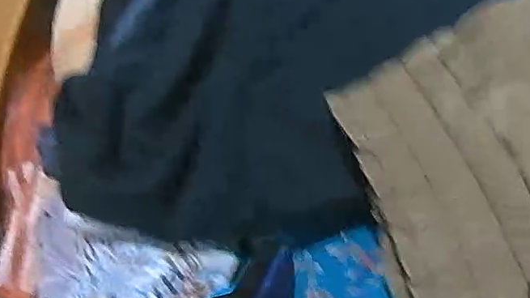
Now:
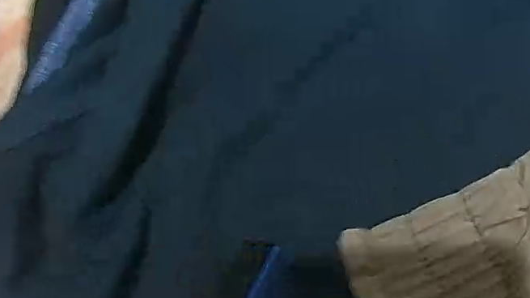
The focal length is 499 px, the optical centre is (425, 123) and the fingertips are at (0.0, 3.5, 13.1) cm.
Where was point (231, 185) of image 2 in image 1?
[256, 98]
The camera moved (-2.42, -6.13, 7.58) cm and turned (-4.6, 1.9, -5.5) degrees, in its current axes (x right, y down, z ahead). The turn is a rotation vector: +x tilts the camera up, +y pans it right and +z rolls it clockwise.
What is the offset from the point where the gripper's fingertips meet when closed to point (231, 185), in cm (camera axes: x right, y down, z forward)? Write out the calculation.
Same point in image 1: (256, 98)
Lens distortion: noticeable, but triangulation still works here
Corrected for the turn = (256, 98) rotated by (4.6, -1.9, 5.5) degrees = (241, 40)
Shift in y = 40 − 185 = -145 px
Pixels from centre = 40 − 123 = -83 px
Depth = (focal length × move down − pixels from centre × move ahead) ÷ shift = (499 × (-6.13) − (-83) × 7.58) ÷ (-145) = (-3058.87 − (-629.14)) ÷ (-145) = -2429.73 ÷ (-145) = 16.8 cm
Right of the camera ≈ -6.9 cm
Down from the camera ≈ 2.2 cm
From the fingertips = (right, down, depth) − fingertips = (-6.9, 2.2, 16.8) − (0.0, 3.5, 13.1) = (-6.9, -1.3, 3.7) cm
Is that point where the fingertips would close? no
